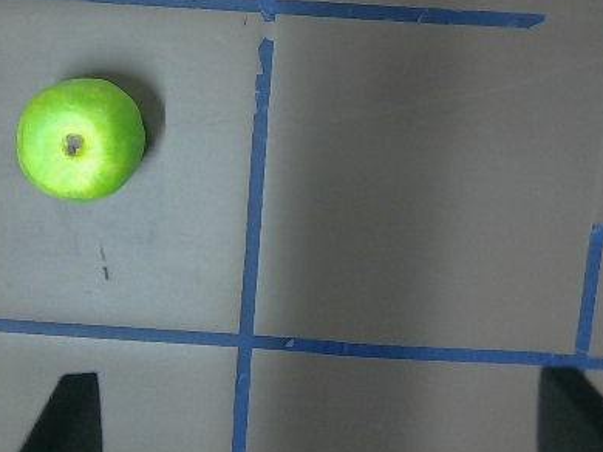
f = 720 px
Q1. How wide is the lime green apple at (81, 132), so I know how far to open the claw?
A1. Somewhere near 3.0 in.

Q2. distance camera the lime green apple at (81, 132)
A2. 16.7 in or so.

